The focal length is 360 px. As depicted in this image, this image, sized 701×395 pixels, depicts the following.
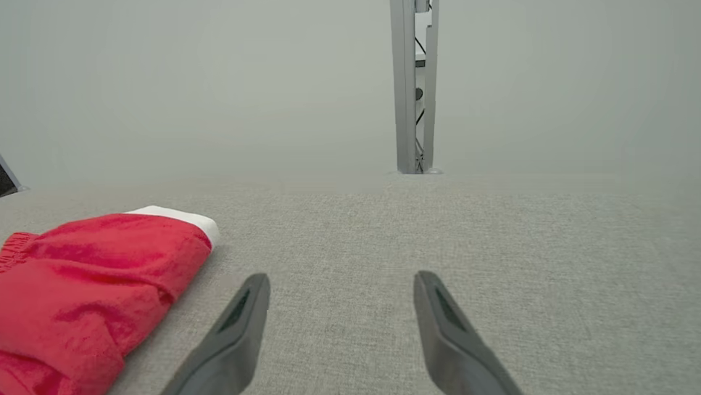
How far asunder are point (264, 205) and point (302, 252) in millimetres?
96

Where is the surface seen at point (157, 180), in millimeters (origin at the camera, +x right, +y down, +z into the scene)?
(-425, -38, 774)

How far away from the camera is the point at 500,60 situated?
55.1cm

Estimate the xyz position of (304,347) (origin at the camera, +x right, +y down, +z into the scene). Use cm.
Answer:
(-2.5, 8.0, 18.7)

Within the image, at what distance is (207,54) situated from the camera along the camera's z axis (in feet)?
2.012

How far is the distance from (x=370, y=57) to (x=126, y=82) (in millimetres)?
461

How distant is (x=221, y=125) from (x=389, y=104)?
317mm

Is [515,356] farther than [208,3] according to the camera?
No

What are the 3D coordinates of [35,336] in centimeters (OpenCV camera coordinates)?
(-14.5, 6.4, 15.1)

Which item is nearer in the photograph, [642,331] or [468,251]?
[642,331]

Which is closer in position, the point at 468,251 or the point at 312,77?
the point at 468,251

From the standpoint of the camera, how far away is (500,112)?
58.9 centimetres

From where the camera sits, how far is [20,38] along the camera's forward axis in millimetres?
649

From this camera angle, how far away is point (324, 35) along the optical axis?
0.569m

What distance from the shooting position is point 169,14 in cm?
58.9

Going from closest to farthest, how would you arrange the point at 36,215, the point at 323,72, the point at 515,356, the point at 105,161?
the point at 515,356, the point at 36,215, the point at 323,72, the point at 105,161

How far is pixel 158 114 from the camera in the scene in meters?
0.687

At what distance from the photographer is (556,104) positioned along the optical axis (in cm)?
56.6

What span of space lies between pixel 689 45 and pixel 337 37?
0.483 m

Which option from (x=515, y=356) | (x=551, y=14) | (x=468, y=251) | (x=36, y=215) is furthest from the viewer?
(x=551, y=14)

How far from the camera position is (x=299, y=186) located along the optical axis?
1.213ft

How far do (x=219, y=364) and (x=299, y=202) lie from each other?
0.873 feet

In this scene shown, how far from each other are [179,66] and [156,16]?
0.082 m
